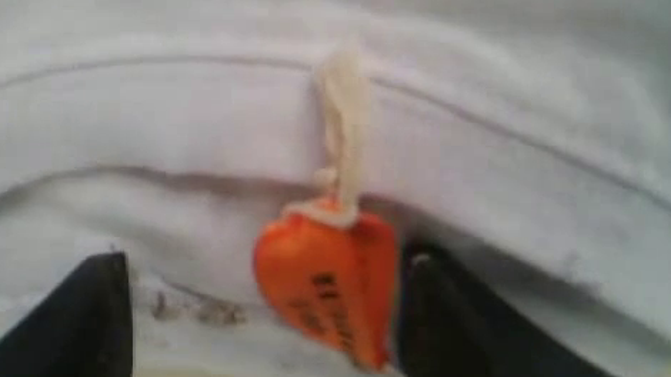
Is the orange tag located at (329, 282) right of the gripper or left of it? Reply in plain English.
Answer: In the photo, the orange tag located at (329, 282) is found to the right of the gripper.
